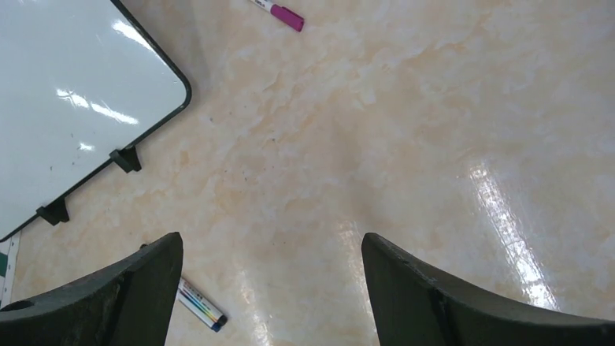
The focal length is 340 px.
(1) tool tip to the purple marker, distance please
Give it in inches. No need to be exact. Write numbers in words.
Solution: Eleven inches.
